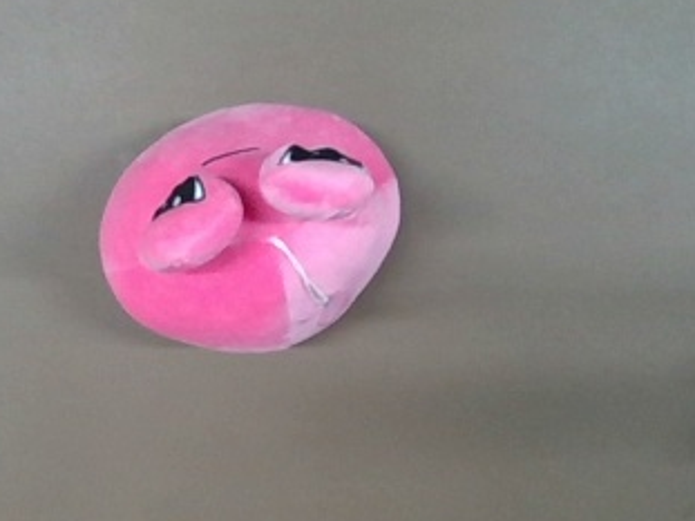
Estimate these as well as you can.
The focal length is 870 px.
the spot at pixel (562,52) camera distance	62 centimeters.
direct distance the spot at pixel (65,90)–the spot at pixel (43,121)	3 centimeters.
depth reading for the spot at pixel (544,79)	62 centimeters.
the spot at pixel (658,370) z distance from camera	65 centimeters.
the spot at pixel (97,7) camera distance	58 centimeters.
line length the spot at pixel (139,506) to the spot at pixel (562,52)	43 centimeters.
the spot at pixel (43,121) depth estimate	58 centimeters.
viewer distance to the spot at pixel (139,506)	61 centimeters.
